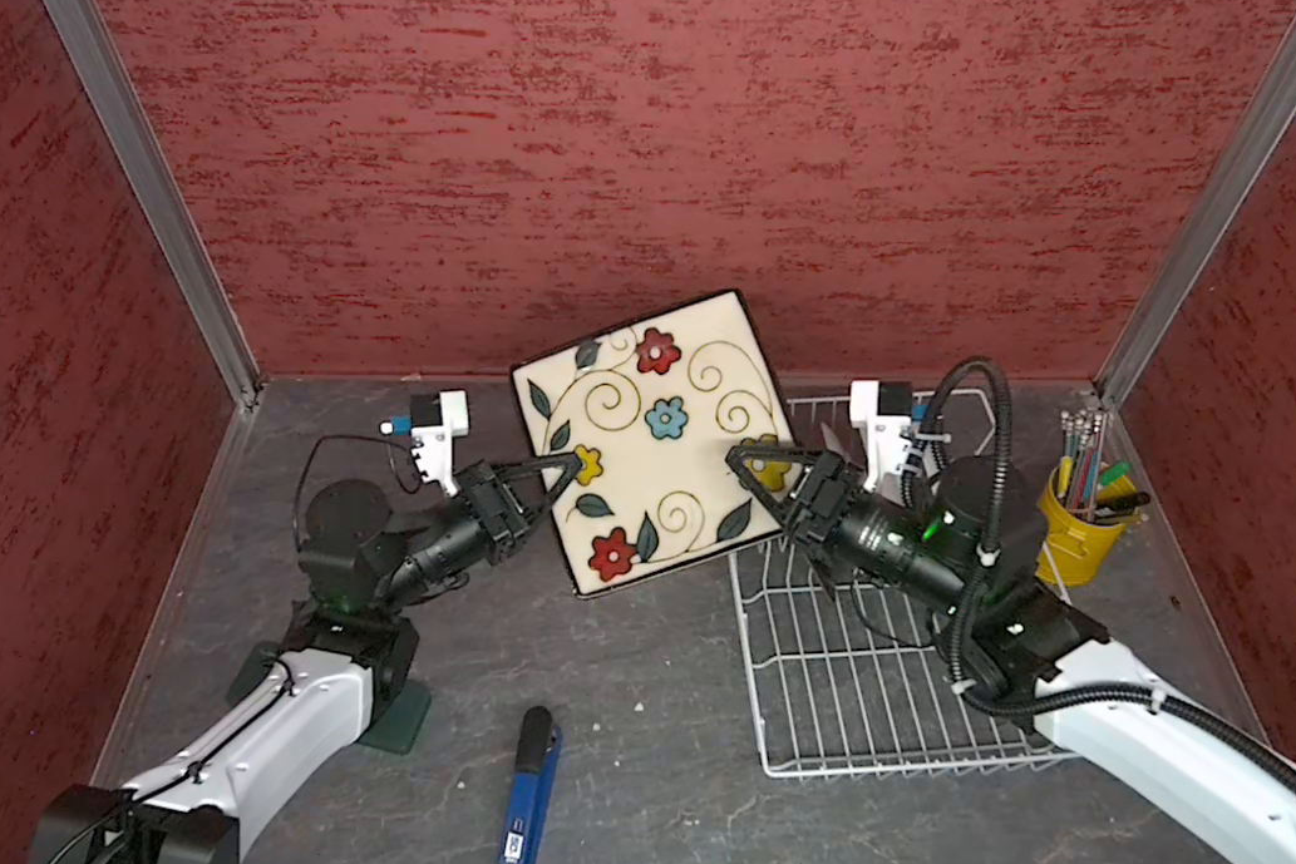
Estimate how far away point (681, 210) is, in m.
1.065
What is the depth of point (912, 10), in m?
0.891
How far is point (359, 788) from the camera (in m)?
0.882
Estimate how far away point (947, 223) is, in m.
1.091
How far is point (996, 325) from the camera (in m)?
1.211
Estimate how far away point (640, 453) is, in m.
0.759
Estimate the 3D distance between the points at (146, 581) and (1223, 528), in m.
1.247
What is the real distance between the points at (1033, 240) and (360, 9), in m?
0.807
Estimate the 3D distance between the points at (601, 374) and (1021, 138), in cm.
58.2
